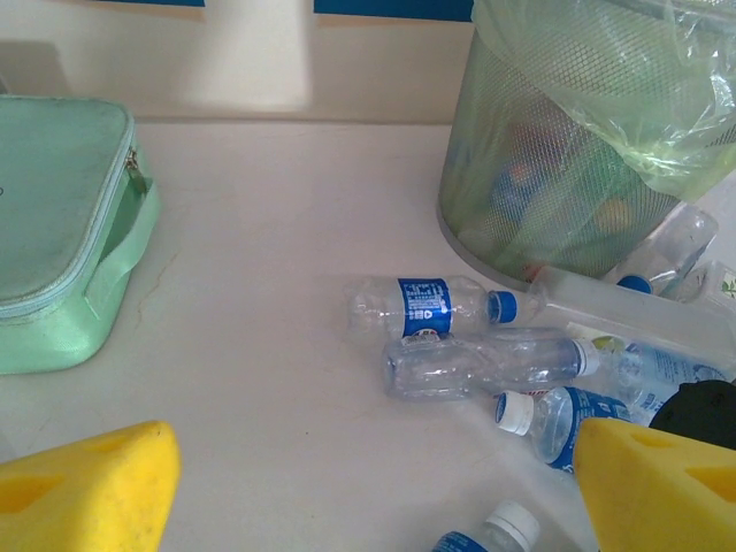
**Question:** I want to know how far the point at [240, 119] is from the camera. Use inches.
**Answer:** Approximately 24.7 in

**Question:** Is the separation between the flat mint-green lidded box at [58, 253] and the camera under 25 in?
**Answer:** Yep

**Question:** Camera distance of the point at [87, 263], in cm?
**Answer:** Approximately 33.9 cm

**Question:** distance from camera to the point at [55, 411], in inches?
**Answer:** Approximately 13.8 in

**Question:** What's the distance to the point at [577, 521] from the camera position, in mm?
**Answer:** Approximately 338 mm

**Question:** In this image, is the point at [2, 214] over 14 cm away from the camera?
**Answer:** Yep

